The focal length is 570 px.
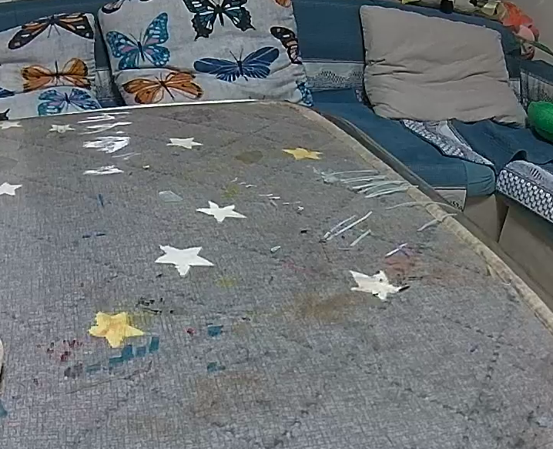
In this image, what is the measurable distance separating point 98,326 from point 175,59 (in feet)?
5.151

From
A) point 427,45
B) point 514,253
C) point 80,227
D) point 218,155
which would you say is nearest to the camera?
point 80,227

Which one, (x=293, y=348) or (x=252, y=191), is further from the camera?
(x=252, y=191)

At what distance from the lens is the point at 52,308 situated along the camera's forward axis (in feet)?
0.724

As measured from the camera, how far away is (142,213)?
0.304 meters

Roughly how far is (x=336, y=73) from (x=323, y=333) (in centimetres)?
183.2

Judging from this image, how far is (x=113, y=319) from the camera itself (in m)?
0.217

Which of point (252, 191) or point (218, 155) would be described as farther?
point (218, 155)

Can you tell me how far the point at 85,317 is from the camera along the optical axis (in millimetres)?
217

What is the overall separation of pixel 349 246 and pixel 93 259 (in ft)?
0.410

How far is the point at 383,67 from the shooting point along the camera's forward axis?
1.914 m

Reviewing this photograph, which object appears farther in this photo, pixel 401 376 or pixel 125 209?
pixel 125 209

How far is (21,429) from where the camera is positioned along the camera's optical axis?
160 mm

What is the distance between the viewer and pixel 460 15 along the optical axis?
81.91 inches

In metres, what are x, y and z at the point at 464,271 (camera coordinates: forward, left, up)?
(0.275, -0.094, -0.020)

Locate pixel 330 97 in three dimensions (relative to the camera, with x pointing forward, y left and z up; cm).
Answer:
(192.9, -19.0, 43.8)

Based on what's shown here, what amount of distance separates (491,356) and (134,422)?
0.141m

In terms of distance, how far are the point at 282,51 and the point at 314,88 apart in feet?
0.667

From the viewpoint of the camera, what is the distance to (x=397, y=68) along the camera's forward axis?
6.241 feet

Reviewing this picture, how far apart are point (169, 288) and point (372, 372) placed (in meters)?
0.094

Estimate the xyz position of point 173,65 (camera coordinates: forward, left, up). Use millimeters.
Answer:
(1666, 293, 488)

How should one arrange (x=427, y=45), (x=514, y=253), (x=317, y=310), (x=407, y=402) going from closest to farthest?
(x=407, y=402) < (x=317, y=310) < (x=514, y=253) < (x=427, y=45)

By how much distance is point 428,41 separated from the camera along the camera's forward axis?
1.925m
